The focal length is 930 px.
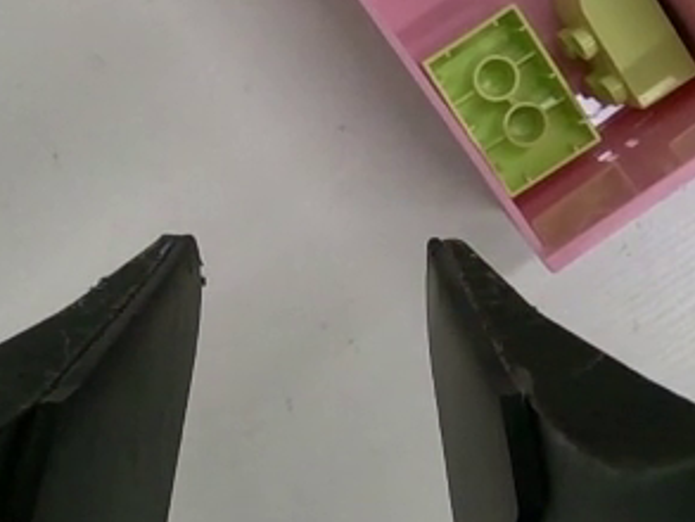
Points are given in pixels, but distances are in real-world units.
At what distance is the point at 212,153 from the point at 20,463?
0.737ft

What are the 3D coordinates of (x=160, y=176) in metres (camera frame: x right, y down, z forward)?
(-0.060, -0.027, 0.295)

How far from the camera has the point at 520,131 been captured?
269 mm

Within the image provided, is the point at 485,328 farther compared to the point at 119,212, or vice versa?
the point at 119,212

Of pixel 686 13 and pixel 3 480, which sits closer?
pixel 3 480

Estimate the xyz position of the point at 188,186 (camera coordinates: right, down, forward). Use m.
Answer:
(-0.051, -0.024, 0.295)

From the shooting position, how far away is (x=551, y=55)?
0.279m

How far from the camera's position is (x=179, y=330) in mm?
140

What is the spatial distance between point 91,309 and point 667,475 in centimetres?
8.2

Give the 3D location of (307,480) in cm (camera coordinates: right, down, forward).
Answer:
(-1.3, 7.2, 31.7)

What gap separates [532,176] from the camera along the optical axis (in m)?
0.270

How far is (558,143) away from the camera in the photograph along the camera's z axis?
268 mm

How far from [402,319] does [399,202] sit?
3.8 centimetres

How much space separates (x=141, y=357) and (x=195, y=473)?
0.213 meters

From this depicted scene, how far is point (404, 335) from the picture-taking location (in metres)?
0.306

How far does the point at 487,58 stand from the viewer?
260 mm

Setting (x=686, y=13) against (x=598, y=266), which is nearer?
(x=686, y=13)

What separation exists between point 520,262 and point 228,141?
0.101 m

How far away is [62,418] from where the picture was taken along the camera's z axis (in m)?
0.084

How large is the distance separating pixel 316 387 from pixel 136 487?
19.8 cm

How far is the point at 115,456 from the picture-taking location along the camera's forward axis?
0.102m

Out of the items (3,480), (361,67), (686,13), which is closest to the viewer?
(3,480)

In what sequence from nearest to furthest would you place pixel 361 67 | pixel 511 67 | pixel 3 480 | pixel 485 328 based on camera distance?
pixel 3 480 < pixel 485 328 < pixel 511 67 < pixel 361 67
